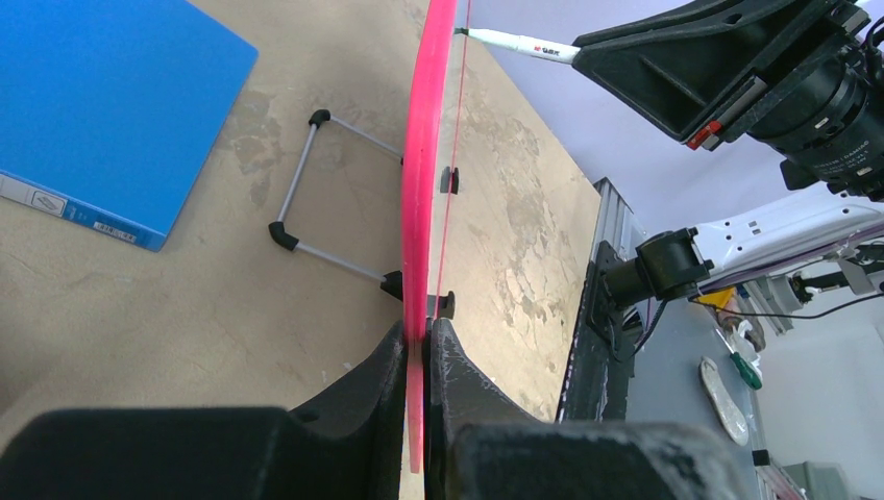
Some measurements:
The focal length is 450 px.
Operator: Say whether the arm needs to shift left or right to align with the white marker. Reply in plain English.
Robot: I'd say right.
Operator: What forward distance along the tool axis separates the fingertips from the white marker? Reply in plain English.
Robot: Estimated 17.8 centimetres.
